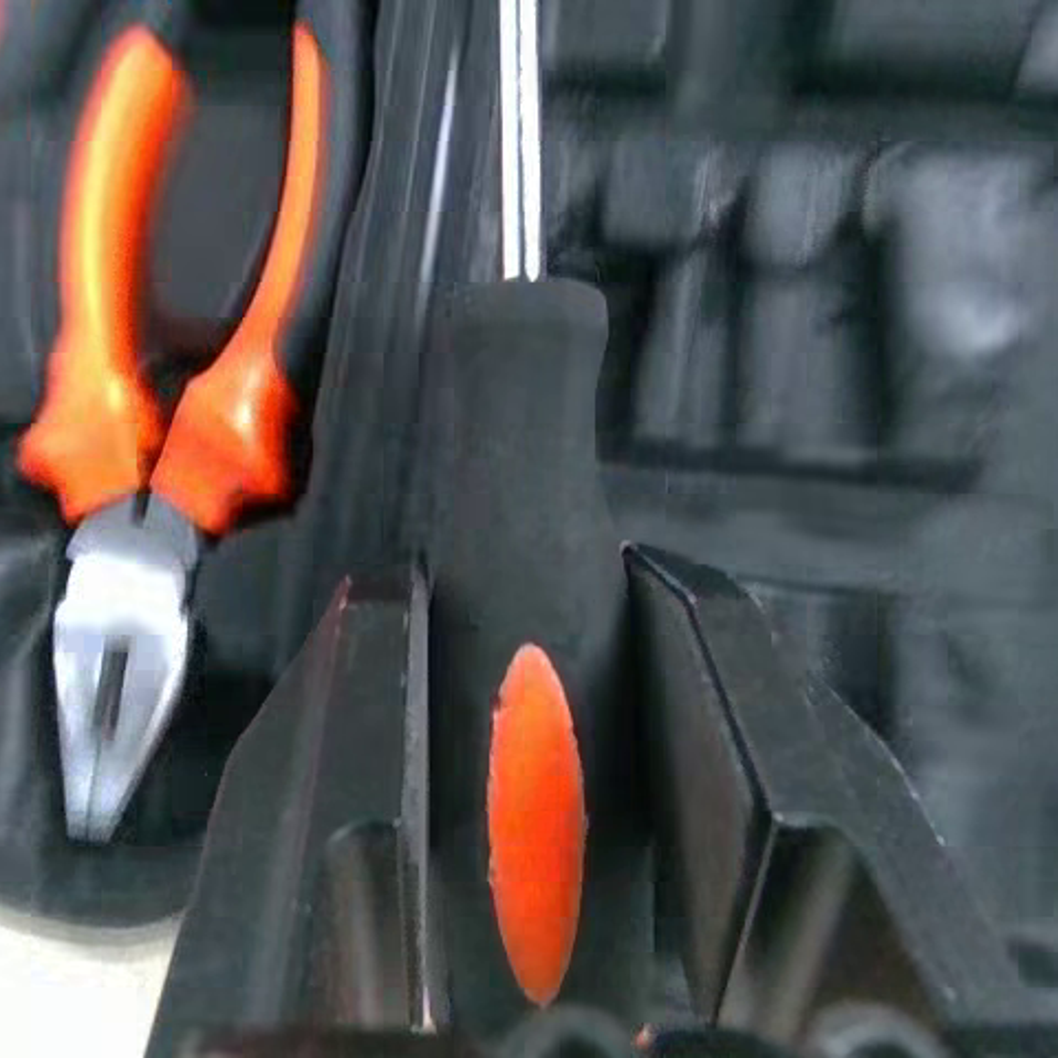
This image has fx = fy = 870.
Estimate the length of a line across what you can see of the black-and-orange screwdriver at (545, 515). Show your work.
Real size: about 1.7 cm
Edges: (437, 517), (607, 515)
Apparent size = sqrt((607 - 437)^2 + (517 - 515)^2) = 170 px
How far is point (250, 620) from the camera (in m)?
0.14
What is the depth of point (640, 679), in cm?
8.2
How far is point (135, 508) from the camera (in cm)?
14.4
